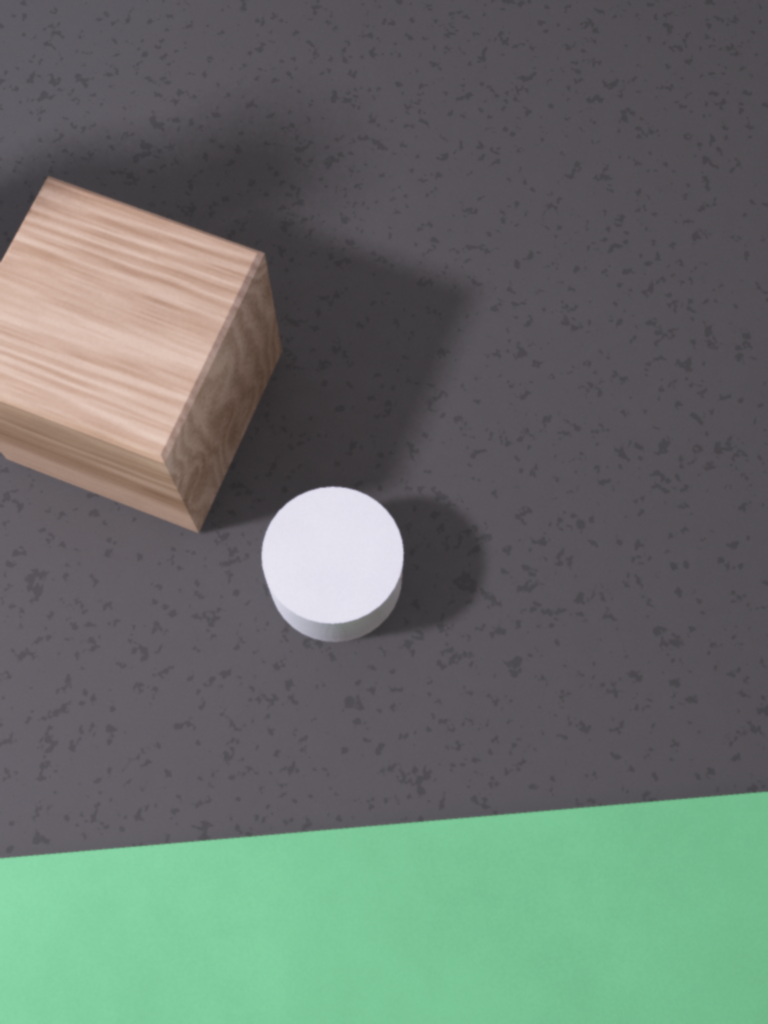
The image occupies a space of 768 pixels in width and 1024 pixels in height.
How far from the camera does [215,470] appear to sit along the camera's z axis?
34.0cm

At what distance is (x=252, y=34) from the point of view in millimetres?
399

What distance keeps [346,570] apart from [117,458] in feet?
0.21

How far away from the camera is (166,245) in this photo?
1.011 feet

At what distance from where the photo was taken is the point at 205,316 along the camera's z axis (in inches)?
11.90

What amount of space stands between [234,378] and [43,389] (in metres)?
0.05

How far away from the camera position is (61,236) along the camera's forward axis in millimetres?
309

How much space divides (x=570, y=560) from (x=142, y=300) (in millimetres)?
136

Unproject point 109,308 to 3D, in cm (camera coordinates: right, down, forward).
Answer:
(-6.7, -5.0, 30.3)

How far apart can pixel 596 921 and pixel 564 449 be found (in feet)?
0.42

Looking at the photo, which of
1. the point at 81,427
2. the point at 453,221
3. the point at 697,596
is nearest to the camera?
the point at 81,427

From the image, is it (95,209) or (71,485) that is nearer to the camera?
(95,209)

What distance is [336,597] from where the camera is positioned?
0.32 meters

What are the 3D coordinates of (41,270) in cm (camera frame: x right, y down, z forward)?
(-8.5, -6.0, 30.6)

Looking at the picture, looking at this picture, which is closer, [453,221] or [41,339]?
[41,339]

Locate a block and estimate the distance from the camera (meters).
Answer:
[130,351], 0.299 meters

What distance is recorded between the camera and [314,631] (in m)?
0.33

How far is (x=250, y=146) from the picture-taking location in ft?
1.27
